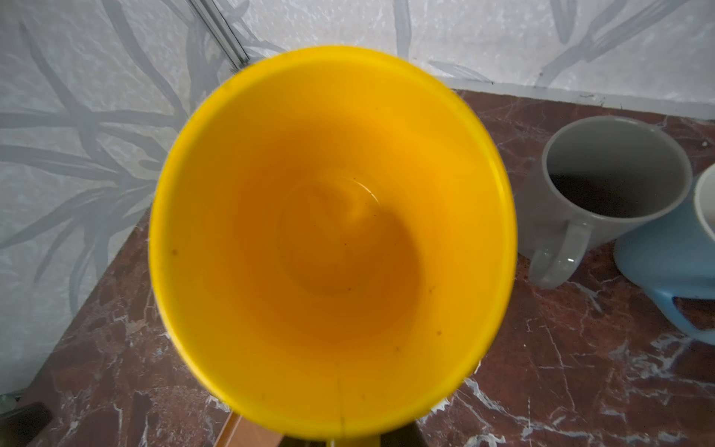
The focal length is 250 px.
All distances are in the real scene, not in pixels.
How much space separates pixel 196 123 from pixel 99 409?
1.646ft

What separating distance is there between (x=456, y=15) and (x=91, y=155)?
607 millimetres

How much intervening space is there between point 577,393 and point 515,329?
0.204 ft

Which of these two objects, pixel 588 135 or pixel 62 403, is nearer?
pixel 588 135

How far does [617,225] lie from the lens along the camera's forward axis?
165mm

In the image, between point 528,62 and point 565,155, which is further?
point 528,62

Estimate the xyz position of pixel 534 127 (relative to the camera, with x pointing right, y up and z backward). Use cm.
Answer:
(23.6, 11.6, -31.8)

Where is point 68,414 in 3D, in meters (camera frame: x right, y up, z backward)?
(-0.402, -0.255, -0.360)

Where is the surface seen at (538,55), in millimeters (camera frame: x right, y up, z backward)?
(249, 208, -328)

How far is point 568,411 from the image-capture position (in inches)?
8.70

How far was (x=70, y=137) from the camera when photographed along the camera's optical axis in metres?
0.40

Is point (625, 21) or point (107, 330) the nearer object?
point (625, 21)

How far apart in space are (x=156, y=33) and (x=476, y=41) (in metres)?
0.54

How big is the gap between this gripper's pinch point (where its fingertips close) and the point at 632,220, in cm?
20.0

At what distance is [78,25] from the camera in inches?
14.76

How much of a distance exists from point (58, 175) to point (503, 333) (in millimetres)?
664

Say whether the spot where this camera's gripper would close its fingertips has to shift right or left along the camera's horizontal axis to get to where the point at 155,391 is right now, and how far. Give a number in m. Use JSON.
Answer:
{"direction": "left", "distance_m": 0.257}

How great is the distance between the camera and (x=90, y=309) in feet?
1.38

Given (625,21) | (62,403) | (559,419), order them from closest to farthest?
(559,419), (625,21), (62,403)

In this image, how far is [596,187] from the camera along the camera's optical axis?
22.7 centimetres

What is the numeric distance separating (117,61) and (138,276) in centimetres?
34.0

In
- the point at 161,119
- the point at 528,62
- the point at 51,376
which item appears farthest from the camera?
the point at 161,119

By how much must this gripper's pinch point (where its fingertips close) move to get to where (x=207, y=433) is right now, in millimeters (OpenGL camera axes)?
(-165, -180, -203)

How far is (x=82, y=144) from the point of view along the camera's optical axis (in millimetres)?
416

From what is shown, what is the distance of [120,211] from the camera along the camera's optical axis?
486mm

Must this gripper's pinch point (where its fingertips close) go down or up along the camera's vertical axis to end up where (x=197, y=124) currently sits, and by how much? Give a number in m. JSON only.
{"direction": "up", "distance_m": 0.071}

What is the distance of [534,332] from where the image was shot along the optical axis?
24.6 cm
